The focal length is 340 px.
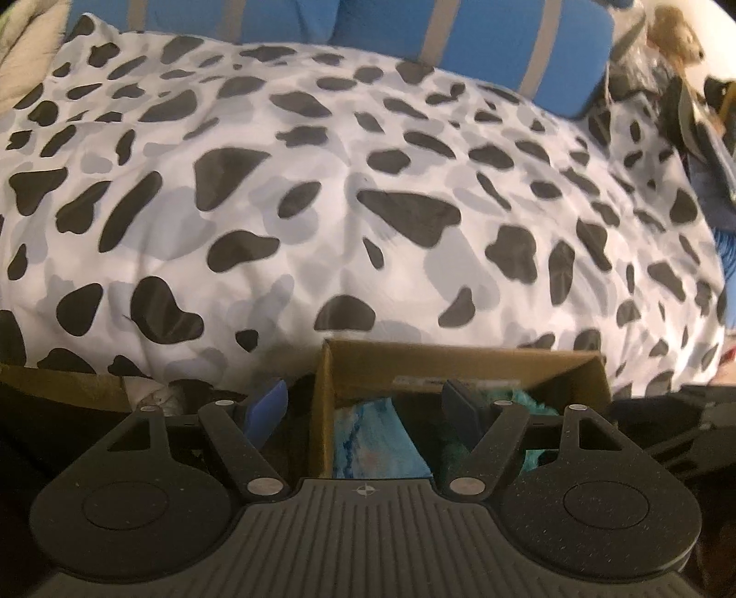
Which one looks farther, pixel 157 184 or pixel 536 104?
pixel 536 104

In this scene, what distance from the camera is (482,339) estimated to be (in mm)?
309

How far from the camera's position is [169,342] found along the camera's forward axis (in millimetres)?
269

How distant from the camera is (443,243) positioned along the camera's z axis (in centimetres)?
31.9

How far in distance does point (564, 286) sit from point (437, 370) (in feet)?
0.627

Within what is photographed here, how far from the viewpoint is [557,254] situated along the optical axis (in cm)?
34.8

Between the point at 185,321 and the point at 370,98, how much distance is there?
41.5cm

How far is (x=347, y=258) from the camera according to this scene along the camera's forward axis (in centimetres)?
28.4

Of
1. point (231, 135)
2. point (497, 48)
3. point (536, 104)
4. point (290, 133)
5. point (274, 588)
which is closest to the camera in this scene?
point (274, 588)

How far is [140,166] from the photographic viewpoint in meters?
0.276

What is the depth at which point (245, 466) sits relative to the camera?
6.7 centimetres

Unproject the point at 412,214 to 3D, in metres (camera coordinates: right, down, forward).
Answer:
(0.047, -0.092, 0.330)

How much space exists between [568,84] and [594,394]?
0.674m

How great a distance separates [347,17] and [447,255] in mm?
546

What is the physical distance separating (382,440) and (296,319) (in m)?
0.132

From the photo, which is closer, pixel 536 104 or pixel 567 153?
pixel 567 153

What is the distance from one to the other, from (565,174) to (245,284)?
51.3cm

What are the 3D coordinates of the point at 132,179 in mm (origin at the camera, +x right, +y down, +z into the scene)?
(-232, -127, 266)

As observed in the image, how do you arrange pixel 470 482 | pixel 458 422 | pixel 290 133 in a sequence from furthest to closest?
pixel 290 133 > pixel 458 422 > pixel 470 482

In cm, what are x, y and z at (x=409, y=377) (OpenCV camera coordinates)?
(3.7, 6.0, 28.3)

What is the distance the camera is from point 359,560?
4.3 cm

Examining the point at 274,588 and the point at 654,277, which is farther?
the point at 654,277

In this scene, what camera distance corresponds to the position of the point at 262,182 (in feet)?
0.985
